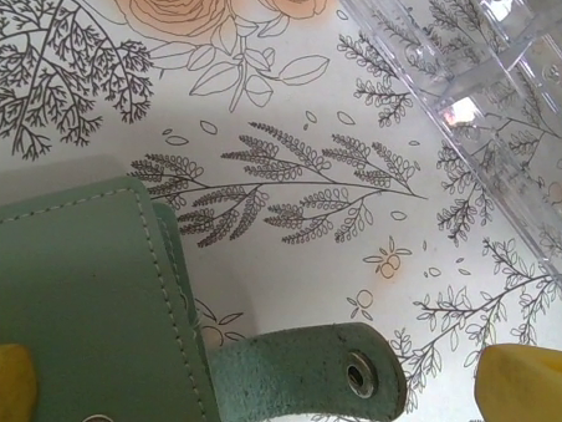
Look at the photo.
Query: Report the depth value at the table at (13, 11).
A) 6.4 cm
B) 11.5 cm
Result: B
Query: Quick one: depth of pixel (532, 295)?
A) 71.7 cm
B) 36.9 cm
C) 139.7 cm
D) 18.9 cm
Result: D
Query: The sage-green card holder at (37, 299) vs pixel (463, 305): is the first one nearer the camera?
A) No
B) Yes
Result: B
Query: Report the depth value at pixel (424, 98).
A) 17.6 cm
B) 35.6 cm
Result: A
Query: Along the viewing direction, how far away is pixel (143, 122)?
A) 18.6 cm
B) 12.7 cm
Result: B
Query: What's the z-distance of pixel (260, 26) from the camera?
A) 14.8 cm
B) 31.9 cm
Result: A
